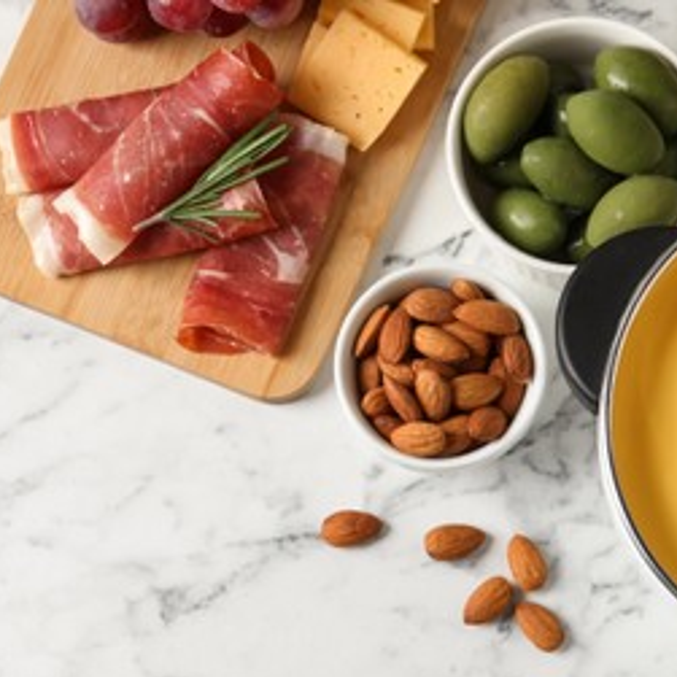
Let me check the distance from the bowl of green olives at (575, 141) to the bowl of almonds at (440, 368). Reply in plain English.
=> roughly 106 mm
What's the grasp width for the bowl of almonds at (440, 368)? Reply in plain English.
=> Approximately 84 mm.
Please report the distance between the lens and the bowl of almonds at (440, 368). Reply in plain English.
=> Close to 1149 mm.
